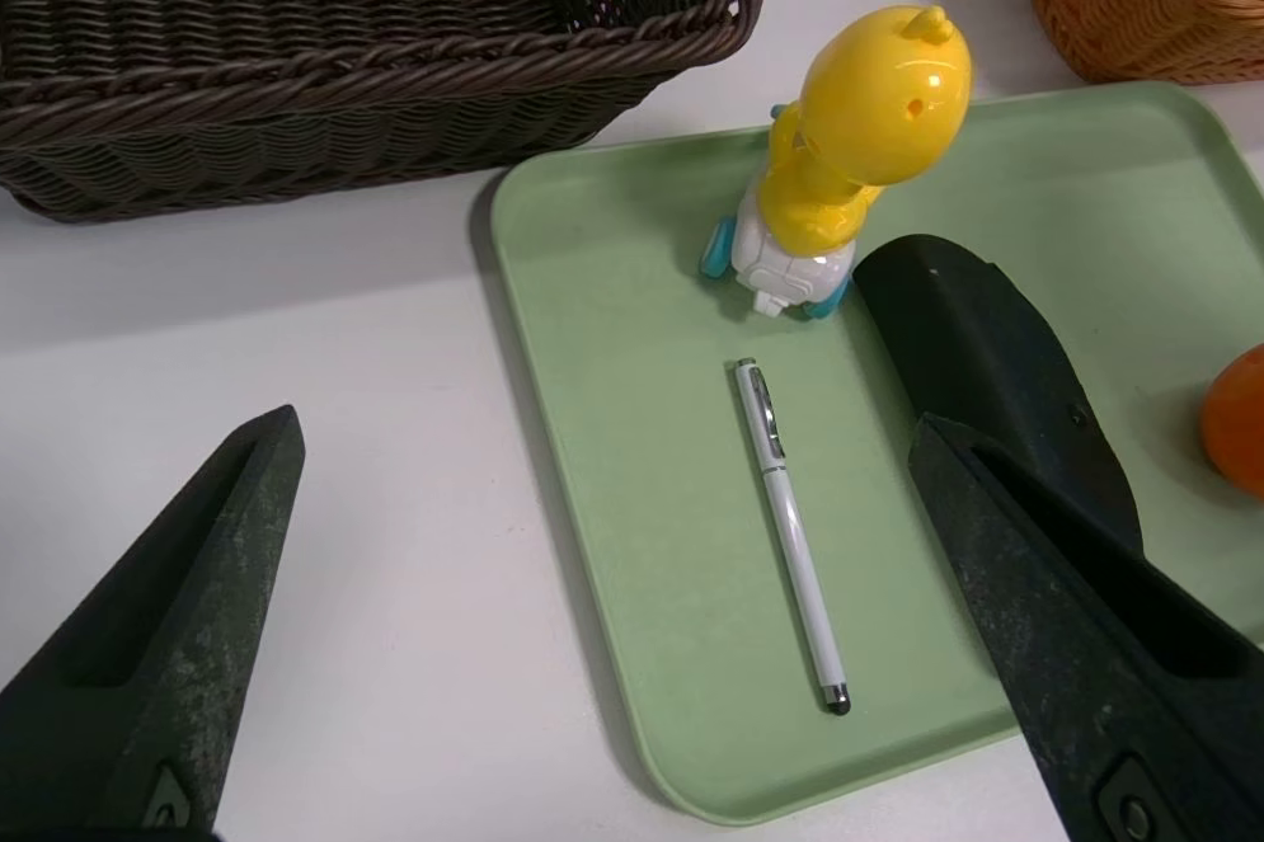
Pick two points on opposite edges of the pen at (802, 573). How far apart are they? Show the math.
Physical size ≈ 13.9 cm
Opposite edges: (743, 358), (841, 714)
Apparent size = √((841 − 743)² + (714 − 358)²) = 369 px
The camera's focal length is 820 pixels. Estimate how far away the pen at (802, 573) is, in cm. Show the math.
Depth = focal length × physical size ÷ apparent size = 820 × 13.9 ÷ 369 = 30.9 cm
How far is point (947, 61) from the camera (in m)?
0.244
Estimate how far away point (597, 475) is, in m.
0.310
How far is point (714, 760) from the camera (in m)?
0.284
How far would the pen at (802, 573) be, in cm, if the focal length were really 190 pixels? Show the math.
Depth = focal length × physical size ÷ apparent size = 190 × 13.9 ÷ 369 = 7.2 cm
